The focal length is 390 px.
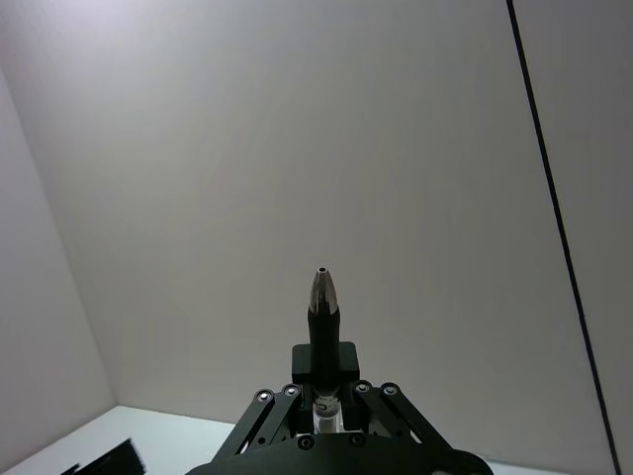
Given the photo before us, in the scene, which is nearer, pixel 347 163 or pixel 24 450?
pixel 347 163

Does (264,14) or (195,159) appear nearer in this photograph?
(264,14)

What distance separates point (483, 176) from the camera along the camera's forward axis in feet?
1.207

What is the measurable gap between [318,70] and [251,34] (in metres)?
0.108

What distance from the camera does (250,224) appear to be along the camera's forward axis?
1.798 feet

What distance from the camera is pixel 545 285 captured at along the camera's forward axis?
0.359 m

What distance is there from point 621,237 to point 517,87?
153 mm

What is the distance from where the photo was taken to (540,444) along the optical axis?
0.393m

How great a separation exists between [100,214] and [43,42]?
1.056ft

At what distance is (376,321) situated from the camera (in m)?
0.471

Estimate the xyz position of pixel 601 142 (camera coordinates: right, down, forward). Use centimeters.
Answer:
(23.2, -7.7, 31.1)

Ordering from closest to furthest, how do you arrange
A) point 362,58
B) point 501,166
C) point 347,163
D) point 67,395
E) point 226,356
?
point 501,166 → point 362,58 → point 347,163 → point 226,356 → point 67,395

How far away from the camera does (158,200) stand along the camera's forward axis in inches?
25.07

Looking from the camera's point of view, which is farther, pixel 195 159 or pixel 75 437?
pixel 75 437

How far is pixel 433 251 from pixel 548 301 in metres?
0.114

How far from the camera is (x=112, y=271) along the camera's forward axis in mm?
780

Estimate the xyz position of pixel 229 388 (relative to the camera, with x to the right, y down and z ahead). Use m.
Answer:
(-0.143, 0.255, 0.658)

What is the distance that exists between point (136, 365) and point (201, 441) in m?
0.271

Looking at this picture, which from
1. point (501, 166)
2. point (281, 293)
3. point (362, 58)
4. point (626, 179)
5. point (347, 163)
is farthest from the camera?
point (281, 293)

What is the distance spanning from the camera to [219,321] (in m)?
0.634

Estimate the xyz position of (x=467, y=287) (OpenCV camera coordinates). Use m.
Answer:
(0.157, 0.051, 0.400)

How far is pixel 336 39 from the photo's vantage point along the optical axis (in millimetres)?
415

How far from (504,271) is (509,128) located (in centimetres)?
13.5
